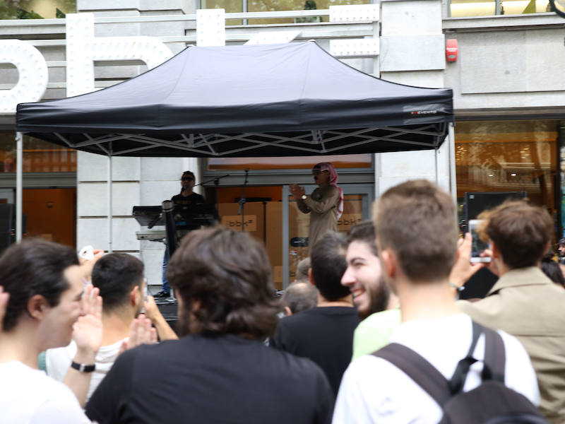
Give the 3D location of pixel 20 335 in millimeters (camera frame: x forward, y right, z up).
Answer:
(2017, -826, -388)

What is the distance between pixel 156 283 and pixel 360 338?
24.8ft

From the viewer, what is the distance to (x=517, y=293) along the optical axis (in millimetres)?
2395

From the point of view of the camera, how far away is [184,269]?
71.9 inches

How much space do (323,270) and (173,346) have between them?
1371 millimetres

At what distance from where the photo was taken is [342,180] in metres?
10.5

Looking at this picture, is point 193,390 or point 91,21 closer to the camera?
point 193,390

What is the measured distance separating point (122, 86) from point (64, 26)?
4.12 metres

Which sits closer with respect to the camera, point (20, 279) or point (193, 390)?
point (193, 390)

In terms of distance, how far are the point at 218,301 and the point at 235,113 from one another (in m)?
4.48

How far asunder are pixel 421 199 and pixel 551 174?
927cm

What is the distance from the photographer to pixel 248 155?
28.6ft

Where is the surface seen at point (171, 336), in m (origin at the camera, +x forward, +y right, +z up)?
(3.09, -0.53, -0.60)

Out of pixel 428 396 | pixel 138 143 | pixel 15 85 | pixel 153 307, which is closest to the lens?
pixel 428 396

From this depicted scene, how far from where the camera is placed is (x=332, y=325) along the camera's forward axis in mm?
2919

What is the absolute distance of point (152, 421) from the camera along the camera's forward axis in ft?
5.42

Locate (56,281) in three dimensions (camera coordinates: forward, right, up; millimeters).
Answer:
(2115, -747, -230)

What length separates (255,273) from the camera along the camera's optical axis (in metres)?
1.85

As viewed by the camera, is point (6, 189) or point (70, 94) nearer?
point (70, 94)

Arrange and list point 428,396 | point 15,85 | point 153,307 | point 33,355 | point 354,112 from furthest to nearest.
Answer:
point 15,85 > point 354,112 > point 153,307 > point 33,355 > point 428,396

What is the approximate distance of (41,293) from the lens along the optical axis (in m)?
2.07

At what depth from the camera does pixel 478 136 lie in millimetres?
10165

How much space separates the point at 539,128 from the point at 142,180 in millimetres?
6266
